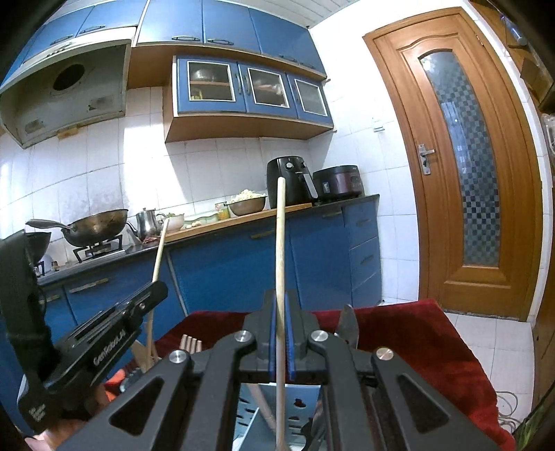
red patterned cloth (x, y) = [409, 343]
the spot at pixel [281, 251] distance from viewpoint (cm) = 13.0
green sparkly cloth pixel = not in frame
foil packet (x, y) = not in the image
